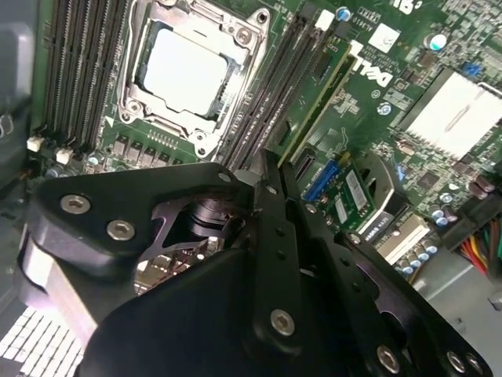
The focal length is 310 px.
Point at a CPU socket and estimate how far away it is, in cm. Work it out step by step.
Location: (192, 55)
Opposite edges: (121, 66), (248, 85)
Span in pixels = sqrt((248 - 121)^2 + (85 - 66)^2) = 128 px
Real span ≈ 7.9 cm
Depth = focal length * real span / span in pixels = 310 * 7.9 / 128 = 19.1 cm
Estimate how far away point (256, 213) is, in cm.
10.3
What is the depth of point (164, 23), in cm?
17.2
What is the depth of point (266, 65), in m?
0.185
